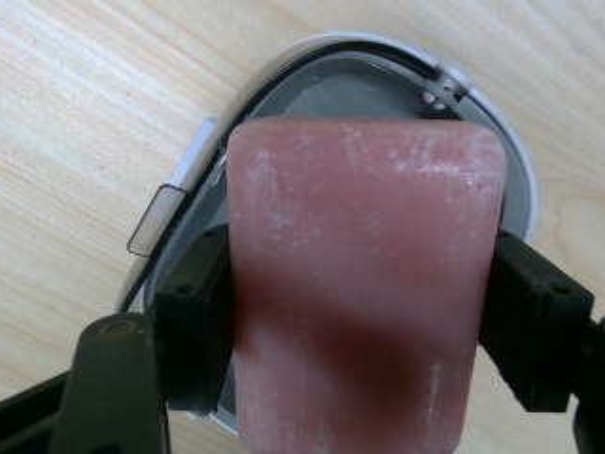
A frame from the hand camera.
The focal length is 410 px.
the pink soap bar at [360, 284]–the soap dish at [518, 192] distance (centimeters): 12.0
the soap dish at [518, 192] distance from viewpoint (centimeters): 15.6
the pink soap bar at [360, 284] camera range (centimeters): 6.5
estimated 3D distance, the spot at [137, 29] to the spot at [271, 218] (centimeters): 11.3
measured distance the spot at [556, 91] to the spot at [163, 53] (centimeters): 14.0
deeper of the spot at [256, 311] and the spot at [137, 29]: spot at [137, 29]
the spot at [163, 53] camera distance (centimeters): 14.4
